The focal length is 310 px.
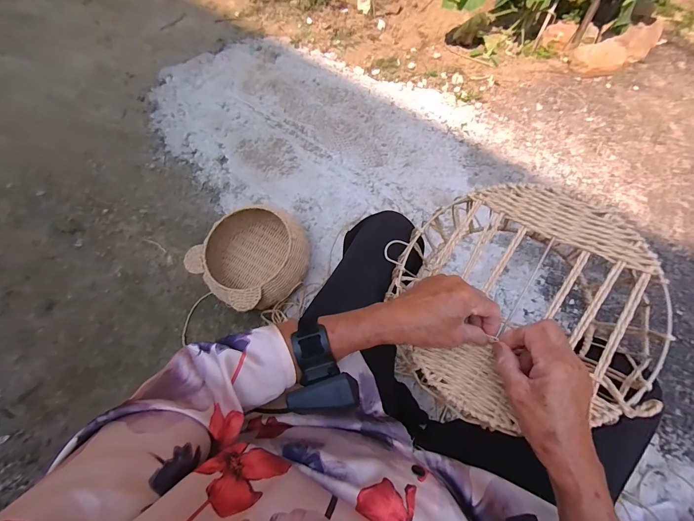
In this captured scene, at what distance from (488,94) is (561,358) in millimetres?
1347

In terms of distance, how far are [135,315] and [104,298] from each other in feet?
0.390

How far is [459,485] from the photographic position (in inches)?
13.26

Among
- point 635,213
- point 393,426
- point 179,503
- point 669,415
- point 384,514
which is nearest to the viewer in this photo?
point 179,503

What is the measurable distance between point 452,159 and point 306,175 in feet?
1.779

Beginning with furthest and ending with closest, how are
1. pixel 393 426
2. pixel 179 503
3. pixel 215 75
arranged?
pixel 215 75 → pixel 393 426 → pixel 179 503

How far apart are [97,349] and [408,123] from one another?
1278mm

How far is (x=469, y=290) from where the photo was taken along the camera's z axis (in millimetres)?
317

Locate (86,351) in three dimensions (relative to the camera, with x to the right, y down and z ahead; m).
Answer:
(-0.723, 0.252, 0.873)

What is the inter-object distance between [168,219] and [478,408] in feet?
3.625

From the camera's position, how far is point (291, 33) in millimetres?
1557

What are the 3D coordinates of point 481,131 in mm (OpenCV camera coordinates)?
(523, -502, 1226)

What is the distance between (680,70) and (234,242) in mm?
1992

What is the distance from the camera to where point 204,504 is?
0.681ft

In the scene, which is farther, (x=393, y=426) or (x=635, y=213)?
(x=635, y=213)

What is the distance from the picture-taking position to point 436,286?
0.334 metres

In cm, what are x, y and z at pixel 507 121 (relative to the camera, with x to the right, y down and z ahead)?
(63.7, -55.2, 124.7)

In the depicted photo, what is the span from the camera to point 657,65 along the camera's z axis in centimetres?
137.0

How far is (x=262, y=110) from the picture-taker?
1295 millimetres

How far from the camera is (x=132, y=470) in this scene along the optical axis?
197 millimetres

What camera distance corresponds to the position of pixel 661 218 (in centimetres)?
105.8

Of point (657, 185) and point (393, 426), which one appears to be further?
point (657, 185)

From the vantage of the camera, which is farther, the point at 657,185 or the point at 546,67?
the point at 546,67
